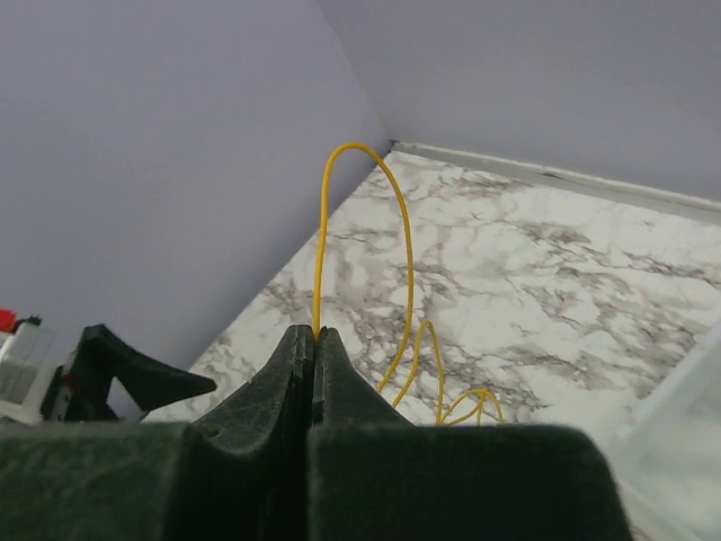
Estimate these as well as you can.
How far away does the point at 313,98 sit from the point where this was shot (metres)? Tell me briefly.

Looks like 0.865 m.

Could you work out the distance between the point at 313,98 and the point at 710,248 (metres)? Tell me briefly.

approx 0.629 m

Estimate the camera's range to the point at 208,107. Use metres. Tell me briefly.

About 0.753 m.

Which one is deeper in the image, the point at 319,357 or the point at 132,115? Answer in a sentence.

The point at 132,115, it's more distant.

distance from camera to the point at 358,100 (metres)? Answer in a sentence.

That's 0.927 m.

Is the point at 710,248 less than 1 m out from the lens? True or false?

true

